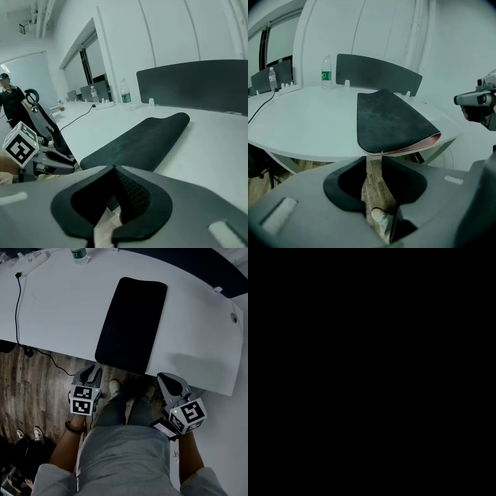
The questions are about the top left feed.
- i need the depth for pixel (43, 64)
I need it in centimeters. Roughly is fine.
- roughly 187 centimeters
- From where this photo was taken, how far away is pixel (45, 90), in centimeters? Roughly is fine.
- roughly 209 centimeters
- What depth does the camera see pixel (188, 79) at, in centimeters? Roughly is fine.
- roughly 43 centimeters
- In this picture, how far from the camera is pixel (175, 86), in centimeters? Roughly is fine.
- roughly 50 centimeters
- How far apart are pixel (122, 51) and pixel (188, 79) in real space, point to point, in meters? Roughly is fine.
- roughly 0.61 meters
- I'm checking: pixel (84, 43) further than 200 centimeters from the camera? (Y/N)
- N
